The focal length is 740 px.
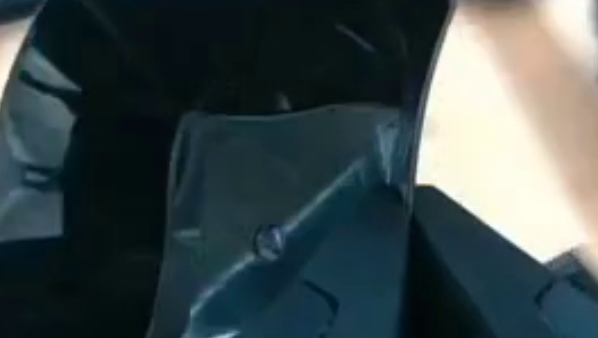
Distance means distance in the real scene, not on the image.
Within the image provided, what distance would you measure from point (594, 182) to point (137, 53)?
0.25m

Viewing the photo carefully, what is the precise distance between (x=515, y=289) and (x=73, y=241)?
90mm

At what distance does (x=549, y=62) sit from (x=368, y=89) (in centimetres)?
28.5

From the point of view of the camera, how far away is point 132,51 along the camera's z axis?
0.472 feet

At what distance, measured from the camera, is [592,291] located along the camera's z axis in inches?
11.13

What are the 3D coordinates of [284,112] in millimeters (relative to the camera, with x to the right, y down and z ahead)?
(-3, -11, 138)

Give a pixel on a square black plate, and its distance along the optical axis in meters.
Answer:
(214, 171), 0.138 meters

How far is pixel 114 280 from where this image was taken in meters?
0.14

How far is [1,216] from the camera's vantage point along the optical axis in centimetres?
13.6

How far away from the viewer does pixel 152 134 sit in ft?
0.47

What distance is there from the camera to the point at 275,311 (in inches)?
2.75

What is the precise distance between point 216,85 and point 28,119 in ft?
0.12

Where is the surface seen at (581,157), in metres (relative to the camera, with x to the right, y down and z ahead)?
(0.133, -0.005, 0.338)

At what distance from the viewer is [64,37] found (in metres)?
0.14

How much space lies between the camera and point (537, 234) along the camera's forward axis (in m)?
0.32
